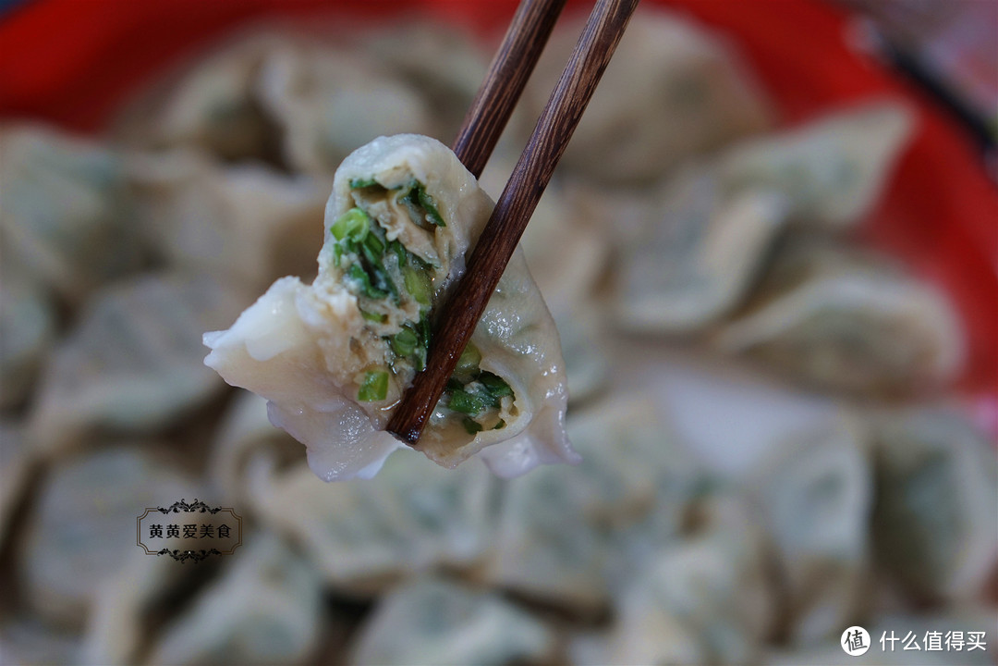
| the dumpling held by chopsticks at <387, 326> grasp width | 4 centimeters. |
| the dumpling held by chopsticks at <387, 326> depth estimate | 14 centimeters. |
